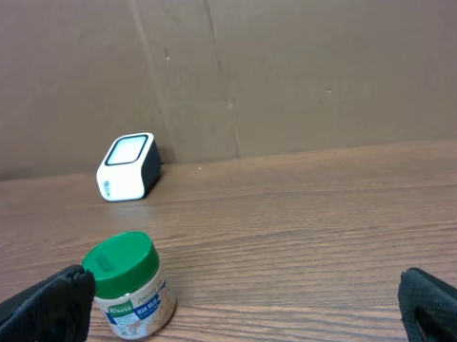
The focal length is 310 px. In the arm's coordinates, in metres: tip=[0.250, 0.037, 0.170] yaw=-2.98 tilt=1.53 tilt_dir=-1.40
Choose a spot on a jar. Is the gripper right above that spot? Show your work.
Jar: pixel (133, 297)
Where the gripper would land: below the image
Gap right in the image: about -0.132 m
Gap up in the image: about 0.123 m
Image right, in the arm's axes = (cos(yaw), sin(yaw)) = (cos(-2.98), sin(-2.98)) = (-0.987, -0.161)
Image up, in the arm's axes = (-sin(yaw), cos(yaw)) = (0.161, -0.987)
Move = gap right * image right + gap up * image up = -0.132 * (-0.987, -0.161) + 0.123 * (0.161, -0.987) = (0.150, -0.100) m
Target = tip + move = (0.250, 0.037) + (0.150, -0.100) = (0.400, -0.063) m
Distance to move = sqrt(0.150^2 + (-0.100)^2) = 0.180 m
Lined up (within 0.02 m)? 0.180 >= 0.02, so no
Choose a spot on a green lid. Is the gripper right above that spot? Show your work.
Green lid: pixel (123, 261)
Where the gripper would land: below the image
Gap right in the image: about -0.138 m
Gap up in the image: about 0.141 m
Image right, in the arm's axes = (cos(yaw), sin(yaw)) = (cos(-2.98), sin(-2.98)) = (-0.987, -0.161)
Image up, in the arm's axes = (-sin(yaw), cos(yaw)) = (0.161, -0.987)
Move = gap right * image right + gap up * image up = -0.138 * (-0.987, -0.161) + 0.141 * (0.161, -0.987) = (0.159, -0.117) m
Target = tip + move = (0.250, 0.037) + (0.159, -0.117) = (0.409, -0.080) m
Distance to move = sqrt(0.159^2 + (-0.117)^2) = 0.197 m
Lined up (within 0.02 m)? 0.197 >= 0.02, so no
